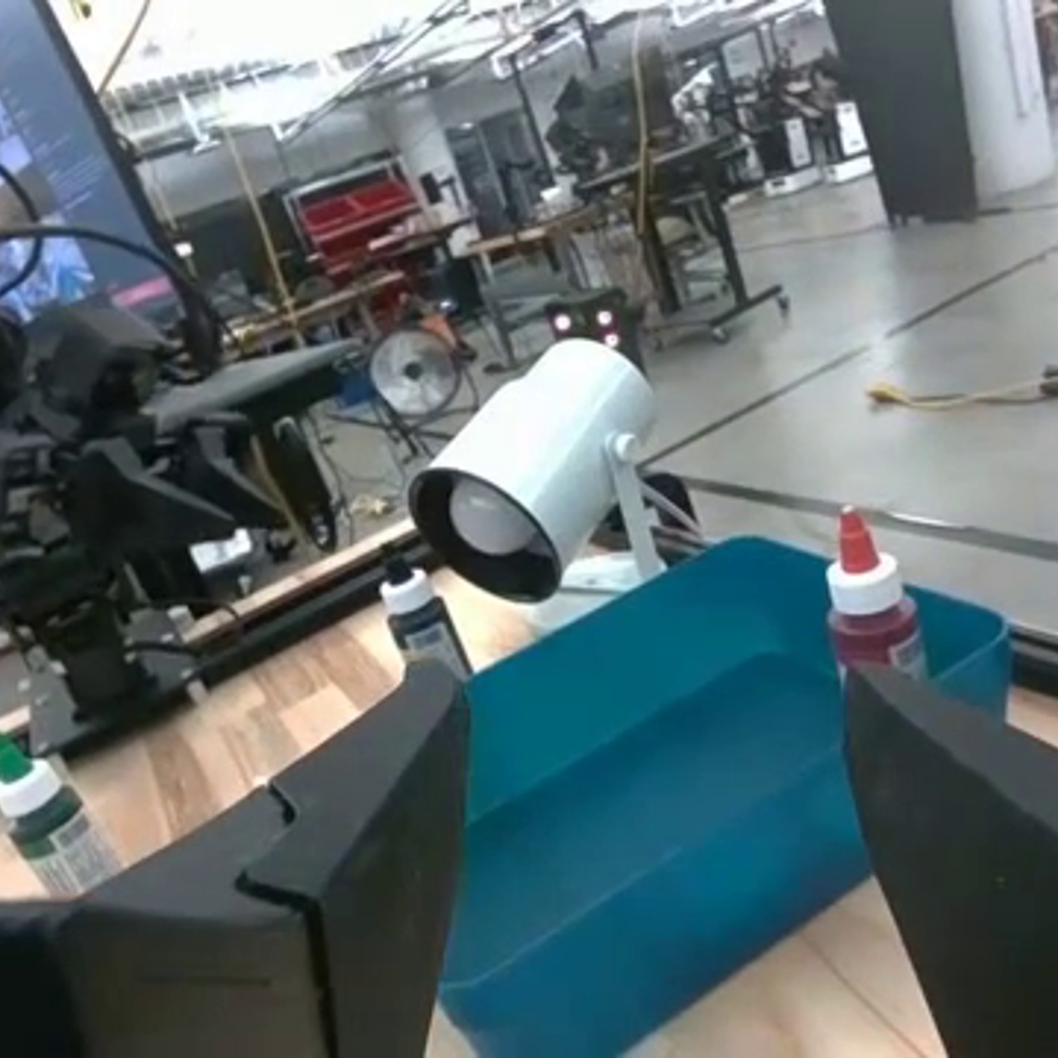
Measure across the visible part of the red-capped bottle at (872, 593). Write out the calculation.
Real size ≈ 2.8 cm
Endpoints: (833, 593), (906, 593)
Size in the image = 906 − 833 = 73 px
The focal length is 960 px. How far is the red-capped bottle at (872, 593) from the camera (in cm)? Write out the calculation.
Distance = focal length × real size / size in the image = 960 × 2.8 / 73 = 36.8 cm
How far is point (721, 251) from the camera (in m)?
5.08
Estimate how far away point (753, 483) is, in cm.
327.0
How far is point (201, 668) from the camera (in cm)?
74.6
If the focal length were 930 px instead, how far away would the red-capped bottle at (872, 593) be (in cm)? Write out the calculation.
Distance = focal length × real size / size in the image = 930 × 2.8 / 73 = 35.7 cm
